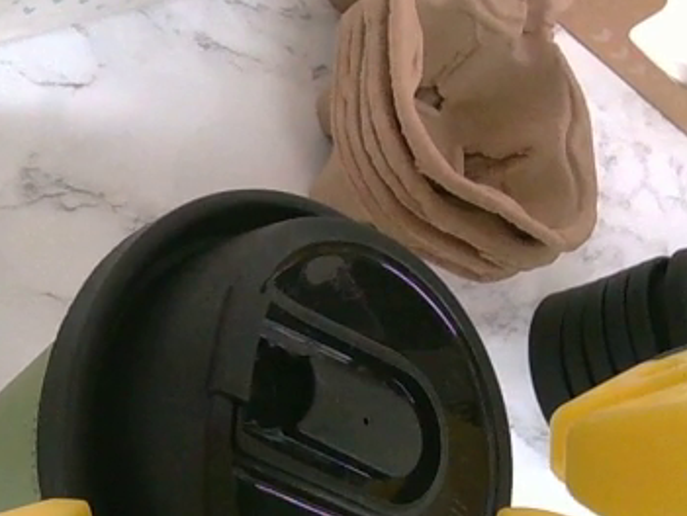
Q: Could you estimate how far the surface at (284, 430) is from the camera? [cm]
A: 11.0 cm
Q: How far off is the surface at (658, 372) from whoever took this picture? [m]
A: 0.167 m
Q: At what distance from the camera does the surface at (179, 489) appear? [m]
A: 0.097 m
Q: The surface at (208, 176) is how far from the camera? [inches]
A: 10.8 in
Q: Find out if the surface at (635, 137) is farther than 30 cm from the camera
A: yes
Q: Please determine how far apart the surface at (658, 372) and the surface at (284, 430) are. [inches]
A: 3.7 in
